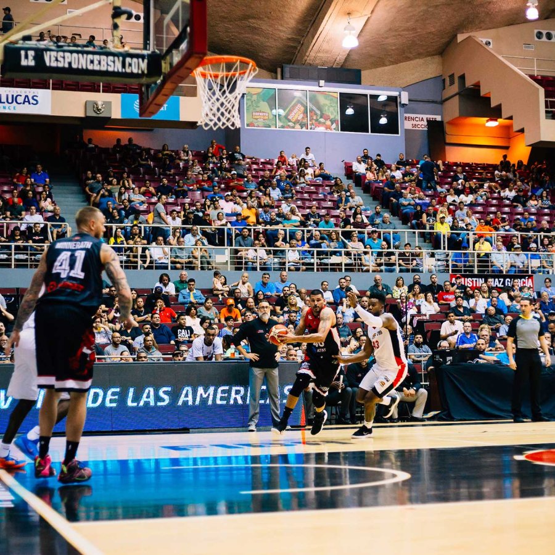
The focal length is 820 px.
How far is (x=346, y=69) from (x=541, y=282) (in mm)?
14591

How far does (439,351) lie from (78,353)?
36.0 ft

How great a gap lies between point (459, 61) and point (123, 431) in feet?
91.7

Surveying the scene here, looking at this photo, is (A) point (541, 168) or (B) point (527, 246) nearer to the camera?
(B) point (527, 246)

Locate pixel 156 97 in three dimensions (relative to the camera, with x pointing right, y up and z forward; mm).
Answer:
(-1499, 2235, 10180)

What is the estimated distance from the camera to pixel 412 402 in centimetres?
1638

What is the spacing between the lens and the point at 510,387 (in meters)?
16.3

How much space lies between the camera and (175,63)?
938 cm

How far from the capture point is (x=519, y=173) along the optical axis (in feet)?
113

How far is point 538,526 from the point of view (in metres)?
4.64

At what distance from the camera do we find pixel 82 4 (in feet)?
103

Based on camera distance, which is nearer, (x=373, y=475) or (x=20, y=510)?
(x=20, y=510)

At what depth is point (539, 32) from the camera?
3662cm

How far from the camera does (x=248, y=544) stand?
4277 mm

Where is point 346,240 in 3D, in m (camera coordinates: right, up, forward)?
(2.01, 1.07, 23.91)

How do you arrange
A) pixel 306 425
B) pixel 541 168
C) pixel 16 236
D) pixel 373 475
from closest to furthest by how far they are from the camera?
pixel 373 475 < pixel 306 425 < pixel 16 236 < pixel 541 168

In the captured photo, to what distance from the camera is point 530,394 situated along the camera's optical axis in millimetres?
15555

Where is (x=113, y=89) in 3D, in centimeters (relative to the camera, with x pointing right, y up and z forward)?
(-562, 644, 2808)

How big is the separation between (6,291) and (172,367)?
776 centimetres

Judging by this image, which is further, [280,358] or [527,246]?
[527,246]

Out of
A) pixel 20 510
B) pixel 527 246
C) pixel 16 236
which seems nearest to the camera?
pixel 20 510

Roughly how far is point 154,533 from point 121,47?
272 inches

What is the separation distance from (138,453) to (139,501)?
357 centimetres
